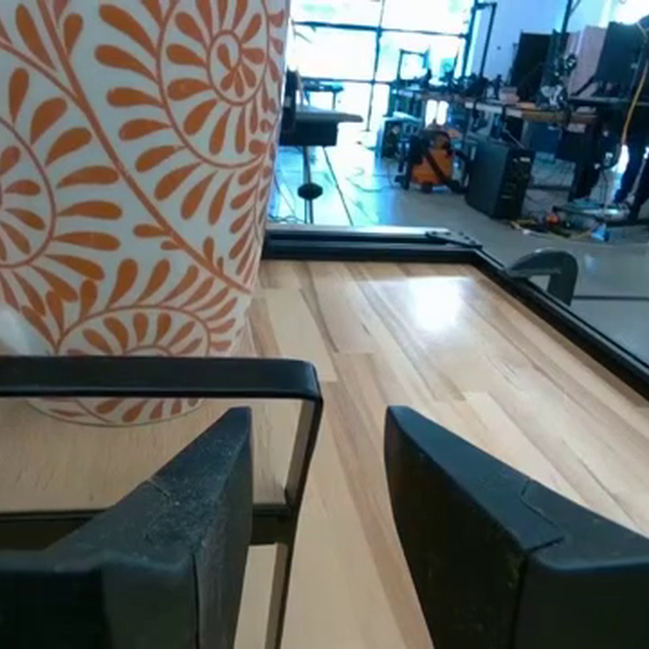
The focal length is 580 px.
Horizontally, the leaf-patterned mug is offset from the gripper to the left.
Projected onto the approach axis, the distance from the fingertips to the leaf-patterned mug comes to twenty millimetres.
